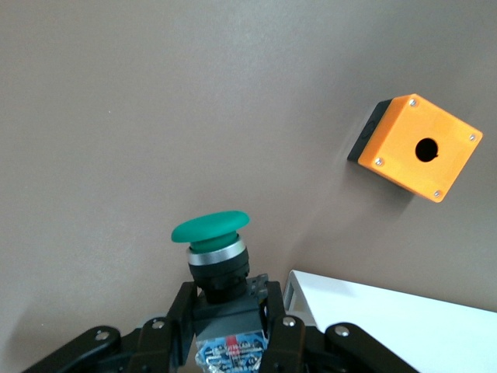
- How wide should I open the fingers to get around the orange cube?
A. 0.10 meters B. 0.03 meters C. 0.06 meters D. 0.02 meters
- A
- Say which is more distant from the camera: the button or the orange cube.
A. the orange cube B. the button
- A
